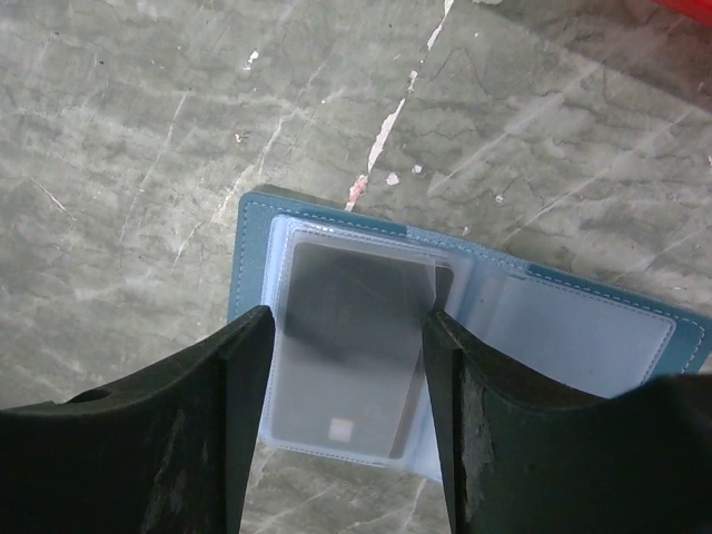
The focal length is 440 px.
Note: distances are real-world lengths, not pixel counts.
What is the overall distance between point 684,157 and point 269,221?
0.135m

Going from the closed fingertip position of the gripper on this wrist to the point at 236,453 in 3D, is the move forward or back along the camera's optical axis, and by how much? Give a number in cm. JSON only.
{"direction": "back", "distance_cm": 4.2}

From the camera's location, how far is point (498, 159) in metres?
0.141

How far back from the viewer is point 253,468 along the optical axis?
0.670 ft

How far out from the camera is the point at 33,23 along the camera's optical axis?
14.4cm

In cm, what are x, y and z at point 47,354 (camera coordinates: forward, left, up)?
(19.6, 14.3, -4.1)

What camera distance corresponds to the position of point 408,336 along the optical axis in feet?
0.528

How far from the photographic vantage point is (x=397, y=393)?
0.558 feet

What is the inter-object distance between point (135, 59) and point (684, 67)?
0.170 metres

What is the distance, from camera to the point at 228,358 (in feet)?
0.327

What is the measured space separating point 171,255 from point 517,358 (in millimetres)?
136

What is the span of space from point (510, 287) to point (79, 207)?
0.163m

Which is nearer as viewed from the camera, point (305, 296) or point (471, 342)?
point (471, 342)

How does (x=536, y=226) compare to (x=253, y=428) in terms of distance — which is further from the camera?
(x=536, y=226)

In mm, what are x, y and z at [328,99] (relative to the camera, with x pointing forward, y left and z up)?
(140, 11, 53)

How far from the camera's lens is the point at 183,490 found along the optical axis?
0.247ft

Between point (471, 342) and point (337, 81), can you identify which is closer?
point (471, 342)

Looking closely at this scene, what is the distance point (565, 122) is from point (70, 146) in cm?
17.1

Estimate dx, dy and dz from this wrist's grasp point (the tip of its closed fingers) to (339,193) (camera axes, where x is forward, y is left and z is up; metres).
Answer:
(0.002, 0.005, 0.041)

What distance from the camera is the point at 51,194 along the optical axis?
0.166 metres

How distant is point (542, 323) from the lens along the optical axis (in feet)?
0.500

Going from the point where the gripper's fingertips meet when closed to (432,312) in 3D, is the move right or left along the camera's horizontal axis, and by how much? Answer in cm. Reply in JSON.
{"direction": "right", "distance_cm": 2.5}

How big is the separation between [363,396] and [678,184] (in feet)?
0.429

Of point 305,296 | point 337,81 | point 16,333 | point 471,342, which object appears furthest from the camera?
point 16,333

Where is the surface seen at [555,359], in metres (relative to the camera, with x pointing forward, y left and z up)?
(0.156, -0.068, -0.034)

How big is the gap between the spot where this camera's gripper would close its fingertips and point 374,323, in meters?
0.014

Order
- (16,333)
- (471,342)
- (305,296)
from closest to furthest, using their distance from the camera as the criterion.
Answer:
1. (471,342)
2. (305,296)
3. (16,333)
